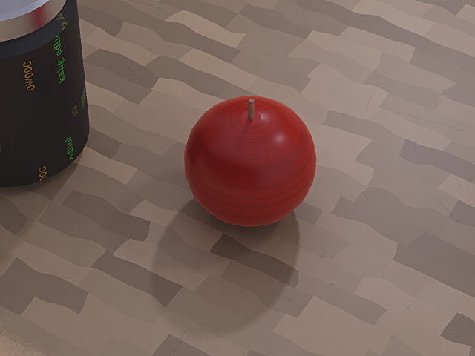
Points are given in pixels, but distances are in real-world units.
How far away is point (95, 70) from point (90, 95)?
19 mm

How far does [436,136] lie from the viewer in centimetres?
65.9

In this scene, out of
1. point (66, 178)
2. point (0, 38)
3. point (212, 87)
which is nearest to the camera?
point (0, 38)

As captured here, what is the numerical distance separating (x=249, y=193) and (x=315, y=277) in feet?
0.166

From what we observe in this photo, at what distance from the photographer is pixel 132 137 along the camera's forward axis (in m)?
0.657

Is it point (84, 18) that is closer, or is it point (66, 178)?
point (66, 178)

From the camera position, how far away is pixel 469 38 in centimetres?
71.1

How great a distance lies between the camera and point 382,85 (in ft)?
2.245

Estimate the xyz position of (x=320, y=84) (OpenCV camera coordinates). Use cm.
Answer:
(4.3, -4.9, 68.5)

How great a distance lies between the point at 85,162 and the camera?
64.4 centimetres

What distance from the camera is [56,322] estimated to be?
57.8 cm

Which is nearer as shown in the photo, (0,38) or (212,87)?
(0,38)

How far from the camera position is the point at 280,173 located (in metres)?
0.581

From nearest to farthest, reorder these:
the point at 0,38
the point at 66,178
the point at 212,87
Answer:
1. the point at 0,38
2. the point at 66,178
3. the point at 212,87

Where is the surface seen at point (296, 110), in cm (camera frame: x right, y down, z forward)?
(3.0, -3.4, 67.1)

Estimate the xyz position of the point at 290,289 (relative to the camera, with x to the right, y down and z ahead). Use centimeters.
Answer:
(2.4, 5.0, 59.1)

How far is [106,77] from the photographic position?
0.687m

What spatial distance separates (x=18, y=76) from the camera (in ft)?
1.894

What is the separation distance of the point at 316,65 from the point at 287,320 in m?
0.168

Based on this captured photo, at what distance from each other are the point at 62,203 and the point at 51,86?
0.206 ft

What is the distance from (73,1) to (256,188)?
0.118 metres

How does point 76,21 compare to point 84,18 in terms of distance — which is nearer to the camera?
point 76,21

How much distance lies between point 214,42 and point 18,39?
16.1cm
